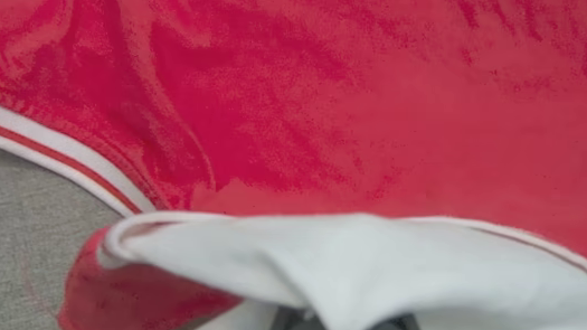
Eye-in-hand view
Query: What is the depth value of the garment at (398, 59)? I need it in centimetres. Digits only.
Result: 26.2
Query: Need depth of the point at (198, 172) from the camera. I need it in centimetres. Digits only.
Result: 22.1
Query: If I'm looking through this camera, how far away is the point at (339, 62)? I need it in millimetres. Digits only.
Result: 255
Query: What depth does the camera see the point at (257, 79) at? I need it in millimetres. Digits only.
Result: 244
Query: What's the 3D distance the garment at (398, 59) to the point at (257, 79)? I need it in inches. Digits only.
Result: 2.7
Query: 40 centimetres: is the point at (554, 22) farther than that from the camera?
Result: No.
